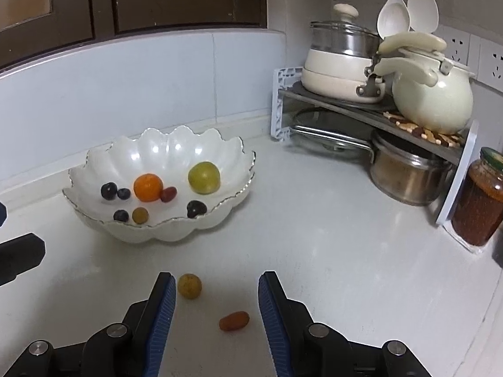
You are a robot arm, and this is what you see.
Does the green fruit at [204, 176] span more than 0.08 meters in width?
nope

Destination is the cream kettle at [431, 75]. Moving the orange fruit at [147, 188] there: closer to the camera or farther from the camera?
closer

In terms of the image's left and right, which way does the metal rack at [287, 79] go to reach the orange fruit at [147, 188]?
left

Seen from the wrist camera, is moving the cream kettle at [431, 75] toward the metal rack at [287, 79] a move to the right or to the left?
left

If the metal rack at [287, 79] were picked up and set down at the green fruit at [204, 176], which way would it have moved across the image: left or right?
left

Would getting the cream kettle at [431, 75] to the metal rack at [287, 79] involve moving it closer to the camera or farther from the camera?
farther

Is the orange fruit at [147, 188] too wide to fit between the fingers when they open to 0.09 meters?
nope

